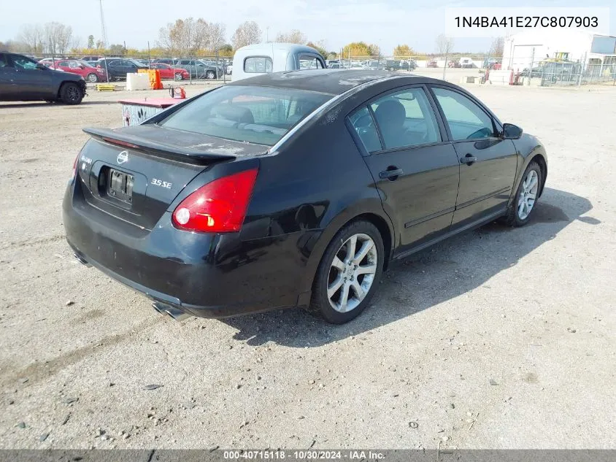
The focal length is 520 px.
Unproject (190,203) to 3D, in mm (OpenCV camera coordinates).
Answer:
(-614, -142, 2714)

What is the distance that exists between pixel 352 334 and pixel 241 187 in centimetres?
129

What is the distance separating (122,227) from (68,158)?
20.8ft

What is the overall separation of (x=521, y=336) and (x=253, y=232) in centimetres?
197

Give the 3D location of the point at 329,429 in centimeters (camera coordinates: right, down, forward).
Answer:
(11, 97, 254)

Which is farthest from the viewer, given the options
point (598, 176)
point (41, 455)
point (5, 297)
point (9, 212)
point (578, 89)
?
point (578, 89)

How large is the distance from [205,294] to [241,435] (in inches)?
28.7

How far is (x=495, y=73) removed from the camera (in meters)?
38.5

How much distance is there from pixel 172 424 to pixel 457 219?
2873 millimetres

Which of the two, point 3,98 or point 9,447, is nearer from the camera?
point 9,447

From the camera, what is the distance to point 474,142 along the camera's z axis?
447 centimetres

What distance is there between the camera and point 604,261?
4768 mm

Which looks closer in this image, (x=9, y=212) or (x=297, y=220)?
(x=297, y=220)

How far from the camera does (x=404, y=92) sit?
395 cm

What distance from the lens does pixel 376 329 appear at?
3.47 metres

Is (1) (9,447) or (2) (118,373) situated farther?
(2) (118,373)

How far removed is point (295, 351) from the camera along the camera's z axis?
3191mm

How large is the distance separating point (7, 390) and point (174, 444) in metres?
1.00

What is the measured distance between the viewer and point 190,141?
3.22m

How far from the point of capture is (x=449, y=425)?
2604 mm

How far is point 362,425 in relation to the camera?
2.57 metres

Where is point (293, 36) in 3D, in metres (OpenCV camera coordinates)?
(-2.08, -28.31, 75.50)

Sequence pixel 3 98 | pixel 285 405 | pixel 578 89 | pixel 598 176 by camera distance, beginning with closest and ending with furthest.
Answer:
pixel 285 405
pixel 598 176
pixel 3 98
pixel 578 89
